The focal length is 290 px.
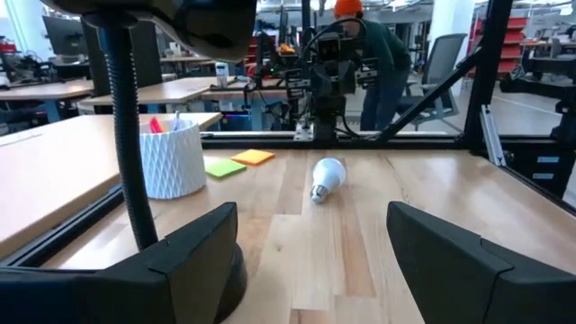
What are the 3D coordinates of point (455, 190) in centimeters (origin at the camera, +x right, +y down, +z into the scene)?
(29.6, 4.6, 51.7)

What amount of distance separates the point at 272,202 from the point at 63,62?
409.6 centimetres

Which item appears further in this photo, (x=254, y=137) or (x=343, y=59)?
(x=254, y=137)

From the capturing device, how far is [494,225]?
0.410 m

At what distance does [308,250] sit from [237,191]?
217mm

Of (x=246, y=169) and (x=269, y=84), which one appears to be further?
(x=269, y=84)

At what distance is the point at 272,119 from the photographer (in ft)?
8.322

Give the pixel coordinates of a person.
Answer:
[373, 54]

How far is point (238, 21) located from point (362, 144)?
1.813ft

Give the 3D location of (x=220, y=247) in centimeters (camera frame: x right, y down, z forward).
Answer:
(-2.0, 2.5, 8.7)

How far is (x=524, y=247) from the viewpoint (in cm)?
36.1

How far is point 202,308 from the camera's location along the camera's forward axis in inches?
2.94

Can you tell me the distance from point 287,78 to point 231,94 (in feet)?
5.609

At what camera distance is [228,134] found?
0.851 metres

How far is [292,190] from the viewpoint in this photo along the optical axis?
53.9 centimetres

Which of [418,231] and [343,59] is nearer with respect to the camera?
[418,231]

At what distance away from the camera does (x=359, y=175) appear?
0.592 meters

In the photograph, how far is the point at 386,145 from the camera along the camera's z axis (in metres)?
0.734
